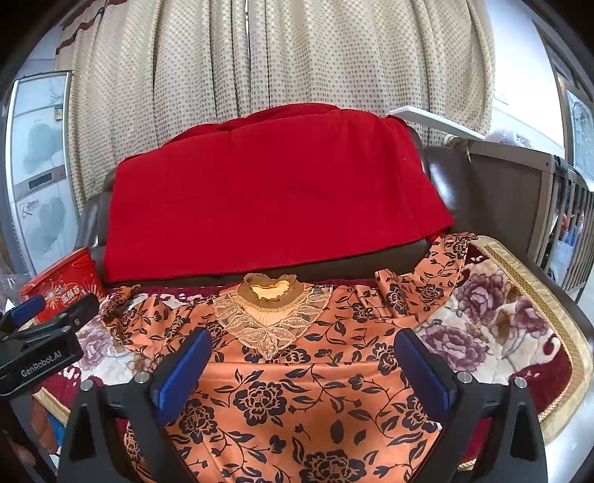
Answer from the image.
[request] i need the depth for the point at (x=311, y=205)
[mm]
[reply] Around 630 mm.
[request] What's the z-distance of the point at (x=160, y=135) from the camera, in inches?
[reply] Around 32.9 in.
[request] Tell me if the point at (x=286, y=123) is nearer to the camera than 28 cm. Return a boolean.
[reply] False
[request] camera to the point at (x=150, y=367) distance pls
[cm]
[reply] Around 33.4 cm.
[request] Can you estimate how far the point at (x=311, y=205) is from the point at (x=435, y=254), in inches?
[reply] Around 14.8 in.
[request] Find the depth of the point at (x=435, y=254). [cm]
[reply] Around 55.7 cm.
